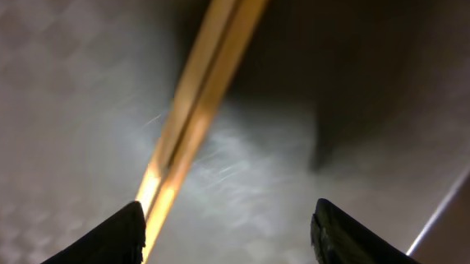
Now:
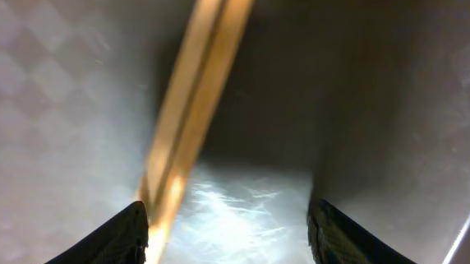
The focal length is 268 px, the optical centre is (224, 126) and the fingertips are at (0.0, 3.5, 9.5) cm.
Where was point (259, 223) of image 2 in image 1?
[269, 170]
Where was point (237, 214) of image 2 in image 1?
[252, 160]
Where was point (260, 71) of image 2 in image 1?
[287, 22]
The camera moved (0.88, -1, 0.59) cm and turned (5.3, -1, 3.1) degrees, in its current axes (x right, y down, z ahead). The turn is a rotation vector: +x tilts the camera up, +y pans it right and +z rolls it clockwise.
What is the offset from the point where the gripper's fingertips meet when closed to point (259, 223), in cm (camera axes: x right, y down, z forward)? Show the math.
In image 1: (269, 170)
Lens distortion: small
With the camera's turn undone = (269, 170) rotated by (-5.3, 1, -3.1) degrees = (278, 193)
Disparity in y = 193 - 223 = -30 px
Pixels from centre = 193 - 126 = 67 px
Depth = (focal length × move down - pixels from centre × move ahead) / disparity = (268 × (-1) - 67 × 0.59) / (-30) = (-268 - 39.53) / (-30) = -307.53 / (-30) = 10.3 cm
Right of the camera = (x - centre x) × depth / focal length = (259 - 224) × 10.3 / 268 = 1.3 cm
Down from the camera = (y - centre y) × depth / focal length = (223 - 126) × 10.3 / 268 = 3.7 cm
From the fingertips = (right, down, depth) - fingertips = (1.3, 3.7, 10.3) - (0.0, 3.5, 9.5) = (1.3, 0.2, 0.8) cm
If I closed now, would that point be between the fingertips? maybe
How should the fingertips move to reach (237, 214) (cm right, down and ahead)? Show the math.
In image 1: (252, 160)
Lens distortion: small
With the camera's turn undone = (252, 160) rotated by (-5.3, 1, -3.1) degrees = (260, 184)
Disparity in y = 184 - 214 = -30 px
Pixels from centre = 184 - 126 = 58 px
Depth = (focal length × move down - pixels from centre × move ahead) / disparity = (268 × (-1) - 58 × 0.59) / (-30) = (-268 - 34.22) / (-30) = -302.22 / (-30) = 10.1 cm
Right of the camera = (x - centre x) × depth / focal length = (237 - 224) × 10.1 / 268 = 0.5 cm
Down from the camera = (y - centre y) × depth / focal length = (214 - 126) × 10.1 / 268 = 3.3 cm
From the fingertips = (right, down, depth) - fingertips = (0.5, 3.3, 10.1) - (0.0, 3.5, 9.5) = (0.5, -0.2, 0.6) cm
If I closed now, would that point be between the fingertips? maybe
